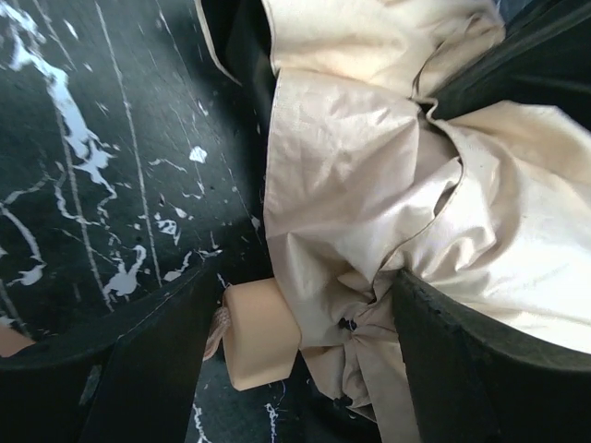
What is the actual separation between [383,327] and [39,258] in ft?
0.402

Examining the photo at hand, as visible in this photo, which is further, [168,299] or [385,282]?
[385,282]

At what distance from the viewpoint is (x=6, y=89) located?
12.8 cm

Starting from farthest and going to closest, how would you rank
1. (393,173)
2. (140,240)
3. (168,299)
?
(140,240) > (393,173) > (168,299)

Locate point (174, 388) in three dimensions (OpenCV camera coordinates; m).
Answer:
(-0.033, 0.045, 0.107)

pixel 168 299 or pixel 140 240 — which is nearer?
pixel 168 299

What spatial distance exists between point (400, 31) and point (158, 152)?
0.102 m

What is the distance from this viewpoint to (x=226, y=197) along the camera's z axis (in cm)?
16.3

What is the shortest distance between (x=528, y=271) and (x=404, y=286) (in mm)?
46

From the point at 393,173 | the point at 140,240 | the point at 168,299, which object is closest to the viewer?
the point at 168,299

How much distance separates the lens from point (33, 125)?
0.133m

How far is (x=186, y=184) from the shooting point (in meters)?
0.156

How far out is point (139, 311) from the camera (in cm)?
9.9

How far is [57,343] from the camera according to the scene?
0.255ft

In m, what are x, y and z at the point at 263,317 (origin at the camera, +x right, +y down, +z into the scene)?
(-0.011, 0.033, 0.138)

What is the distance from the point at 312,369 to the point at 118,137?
0.114 meters

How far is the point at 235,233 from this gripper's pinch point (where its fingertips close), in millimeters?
35

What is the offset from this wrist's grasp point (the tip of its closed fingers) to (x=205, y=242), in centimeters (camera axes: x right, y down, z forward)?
(-3.8, -1.1, 1.3)

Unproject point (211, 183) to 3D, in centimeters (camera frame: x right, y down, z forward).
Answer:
(-3.3, -1.5, 15.9)

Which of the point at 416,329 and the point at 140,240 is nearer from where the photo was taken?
the point at 416,329

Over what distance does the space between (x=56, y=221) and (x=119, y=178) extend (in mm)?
26

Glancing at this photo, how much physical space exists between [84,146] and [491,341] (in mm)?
137

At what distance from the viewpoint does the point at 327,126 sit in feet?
0.442

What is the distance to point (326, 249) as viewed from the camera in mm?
132

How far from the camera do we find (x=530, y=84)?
0.148m

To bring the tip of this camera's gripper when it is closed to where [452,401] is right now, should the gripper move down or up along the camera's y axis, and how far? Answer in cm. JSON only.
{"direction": "down", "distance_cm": 2.1}

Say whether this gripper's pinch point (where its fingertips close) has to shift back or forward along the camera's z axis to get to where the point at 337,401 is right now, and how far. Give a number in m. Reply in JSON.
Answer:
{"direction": "forward", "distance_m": 0.046}
